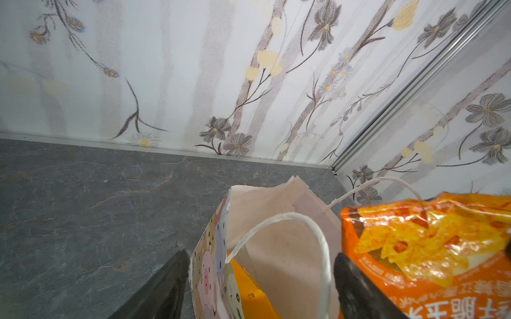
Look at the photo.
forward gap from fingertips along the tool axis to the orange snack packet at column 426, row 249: 0.7 cm
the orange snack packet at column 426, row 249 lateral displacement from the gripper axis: 9.6 cm to the right
